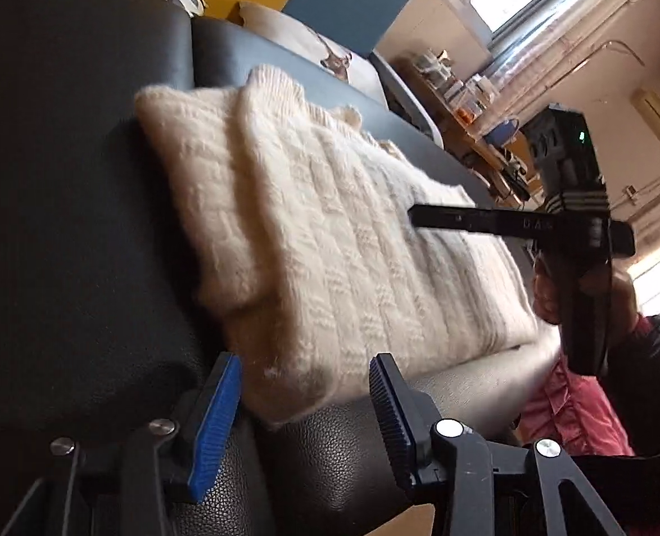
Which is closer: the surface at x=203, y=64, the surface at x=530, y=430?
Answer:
surface at x=203, y=64
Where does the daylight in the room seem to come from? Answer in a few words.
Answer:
From windows on the right
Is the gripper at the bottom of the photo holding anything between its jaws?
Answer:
No, nothing is gripped.
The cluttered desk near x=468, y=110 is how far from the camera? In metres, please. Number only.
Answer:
1.380
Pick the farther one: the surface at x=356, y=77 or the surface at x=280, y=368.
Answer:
surface at x=356, y=77
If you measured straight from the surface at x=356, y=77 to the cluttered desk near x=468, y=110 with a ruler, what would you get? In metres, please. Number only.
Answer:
0.776
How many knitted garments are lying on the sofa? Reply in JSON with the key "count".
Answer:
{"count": 1}
